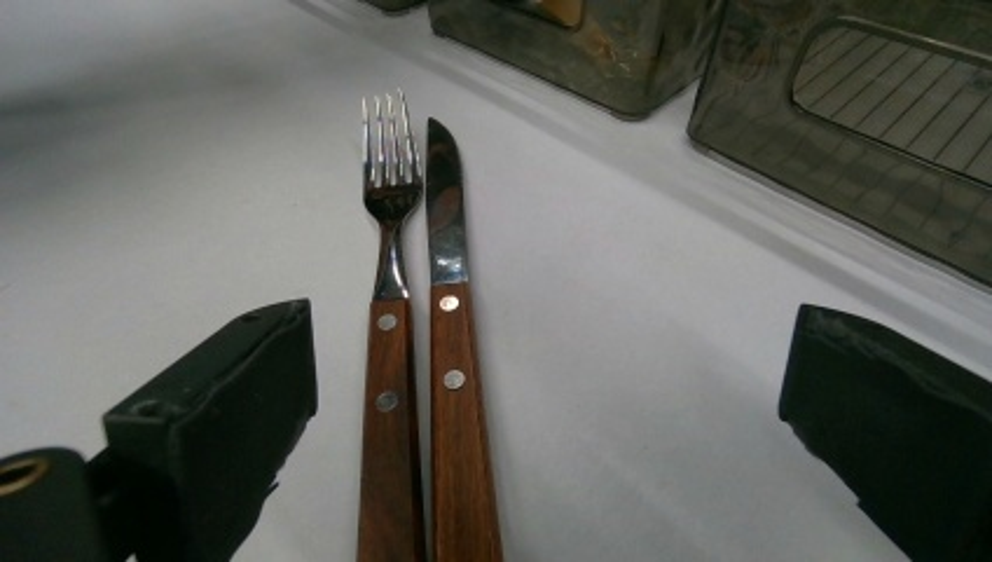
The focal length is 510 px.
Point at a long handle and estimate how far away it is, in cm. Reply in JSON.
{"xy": [391, 511], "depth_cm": 11.9}
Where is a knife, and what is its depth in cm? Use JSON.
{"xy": [466, 518], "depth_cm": 11.7}
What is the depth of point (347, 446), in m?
0.140
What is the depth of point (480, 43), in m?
0.271
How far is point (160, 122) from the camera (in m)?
0.254
